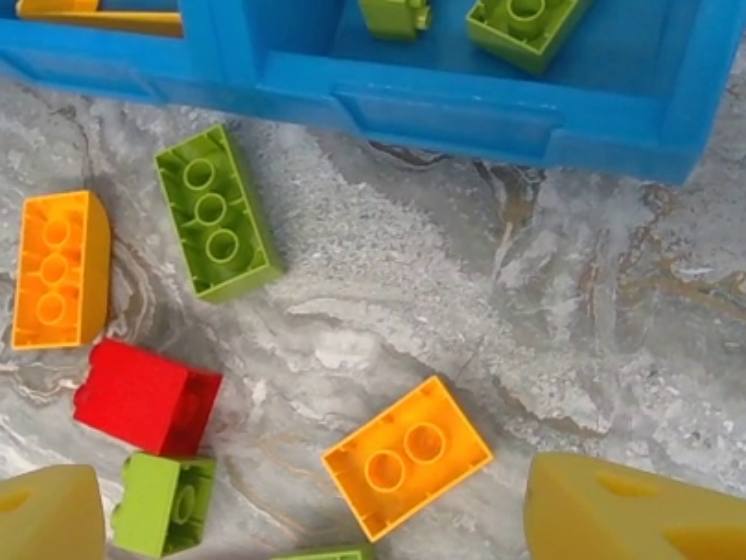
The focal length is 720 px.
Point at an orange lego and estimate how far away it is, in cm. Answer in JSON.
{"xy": [419, 450], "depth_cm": 23.4}
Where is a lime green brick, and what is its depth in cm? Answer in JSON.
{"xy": [161, 514], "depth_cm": 24.1}
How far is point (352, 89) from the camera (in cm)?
23.7
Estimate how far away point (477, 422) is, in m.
0.250
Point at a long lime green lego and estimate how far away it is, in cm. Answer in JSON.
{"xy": [231, 256], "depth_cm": 27.0}
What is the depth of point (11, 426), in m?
0.302
